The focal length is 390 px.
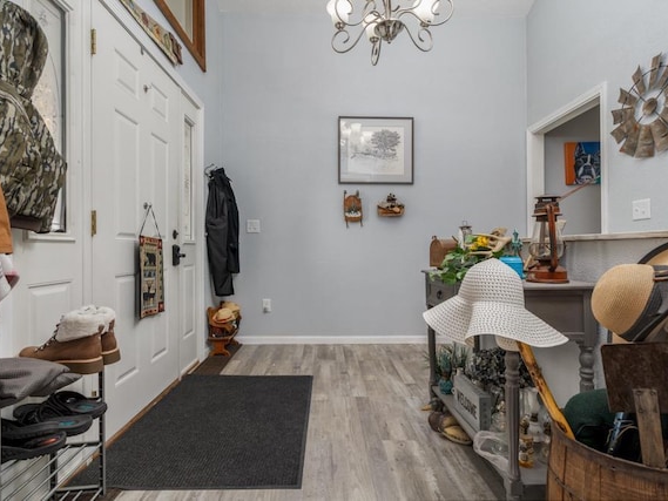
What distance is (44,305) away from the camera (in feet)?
4.78

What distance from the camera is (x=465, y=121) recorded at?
3.79m

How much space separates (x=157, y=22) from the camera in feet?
7.87

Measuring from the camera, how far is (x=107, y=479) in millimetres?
1545

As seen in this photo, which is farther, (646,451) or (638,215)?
(638,215)

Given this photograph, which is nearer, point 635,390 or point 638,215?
point 635,390

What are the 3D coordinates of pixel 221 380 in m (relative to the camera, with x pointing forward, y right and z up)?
(2.72, -0.78, -0.91)

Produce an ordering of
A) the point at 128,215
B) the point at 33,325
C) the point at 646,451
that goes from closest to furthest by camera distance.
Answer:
the point at 646,451
the point at 33,325
the point at 128,215

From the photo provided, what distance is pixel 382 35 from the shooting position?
222 centimetres

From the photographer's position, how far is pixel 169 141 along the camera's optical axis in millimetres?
2593

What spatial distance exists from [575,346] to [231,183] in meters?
3.05

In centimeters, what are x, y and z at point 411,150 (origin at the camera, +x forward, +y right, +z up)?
(373, 74, 95)

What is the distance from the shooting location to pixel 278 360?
322cm

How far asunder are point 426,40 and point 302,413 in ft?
11.3

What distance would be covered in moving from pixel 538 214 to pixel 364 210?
224 centimetres

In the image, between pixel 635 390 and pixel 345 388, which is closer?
pixel 635 390

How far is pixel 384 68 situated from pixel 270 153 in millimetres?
1352

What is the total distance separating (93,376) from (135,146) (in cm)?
120

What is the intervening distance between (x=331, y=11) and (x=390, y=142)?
5.43ft

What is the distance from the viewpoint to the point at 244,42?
12.2 ft

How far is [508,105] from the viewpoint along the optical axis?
150 inches

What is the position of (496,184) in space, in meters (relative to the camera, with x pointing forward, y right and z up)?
(3.79, 1.56, 0.63)

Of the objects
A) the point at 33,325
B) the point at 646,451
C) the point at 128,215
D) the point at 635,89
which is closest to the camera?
the point at 646,451
